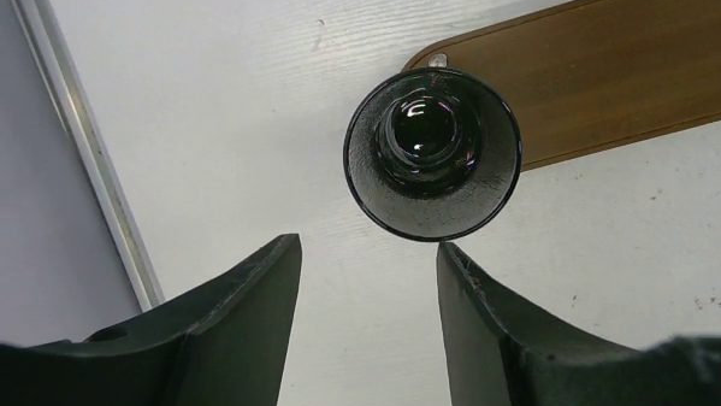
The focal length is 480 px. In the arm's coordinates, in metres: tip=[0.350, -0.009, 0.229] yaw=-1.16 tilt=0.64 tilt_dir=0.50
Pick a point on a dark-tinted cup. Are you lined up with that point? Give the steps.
Dark-tinted cup: at (431, 158)
Spot straight below the gripper: (393, 167)
Offset right in the picture ~ 0.023 m
Offset up in the picture ~ -0.002 m
Picture right, in the arm's axes = (cos(yaw), sin(yaw)) = (cos(-1.16), sin(-1.16)) = (0.399, -0.917)
Picture up, in the arm's axes = (-sin(yaw), cos(yaw)) = (0.917, 0.399)
Move = offset right * picture right + offset up * picture up = 0.023 * (0.399, -0.917) + (-0.002) * (0.917, 0.399) = (0.007, -0.022) m
New position = tip + move = (0.350, -0.009) + (0.007, -0.022) = (0.357, -0.031) m
Distance to move = sqrt(0.007**2 + (-0.022)**2) = 0.023 m
Lined up (within 0.02 m)? 0.023 >= 0.02, so no
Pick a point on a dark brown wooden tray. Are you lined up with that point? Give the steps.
Dark brown wooden tray: at (659, 56)
Spot straight below the gripper: (393, 167)
Offset right in the picture ~ 0.166 m
Offset up in the picture ~ 0.066 m
Picture right, in the arm's axes = (cos(yaw), sin(yaw)) = (cos(-1.16), sin(-1.16)) = (0.399, -0.917)
Picture up, in the arm's axes = (-sin(yaw), cos(yaw)) = (0.917, 0.399)
Move = offset right * picture right + offset up * picture up = 0.166 * (0.399, -0.917) + 0.066 * (0.917, 0.399) = (0.127, -0.126) m
New position = tip + move = (0.350, -0.009) + (0.127, -0.126) = (0.477, -0.135) m
Distance to move = sqrt(0.127**2 + (-0.126)**2) = 0.179 m
Lined up (within 0.02 m)? 0.179 >= 0.02, so no
